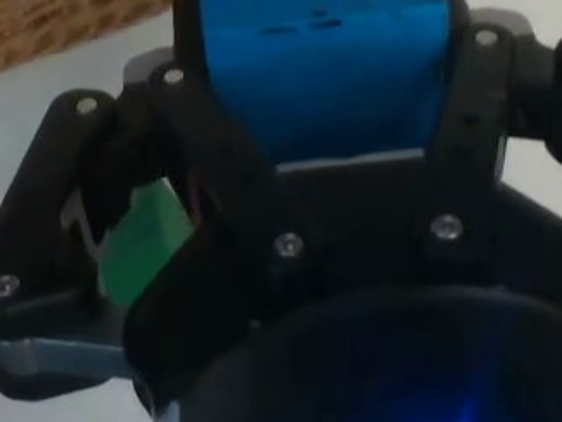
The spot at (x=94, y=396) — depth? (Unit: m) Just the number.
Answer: 0.61
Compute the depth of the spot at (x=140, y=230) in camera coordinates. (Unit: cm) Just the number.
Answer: 48
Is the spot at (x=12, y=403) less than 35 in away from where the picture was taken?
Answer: Yes
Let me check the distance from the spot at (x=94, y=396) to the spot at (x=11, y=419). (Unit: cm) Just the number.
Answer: 5
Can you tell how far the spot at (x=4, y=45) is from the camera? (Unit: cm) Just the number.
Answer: 37
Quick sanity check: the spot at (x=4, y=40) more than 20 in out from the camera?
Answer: No
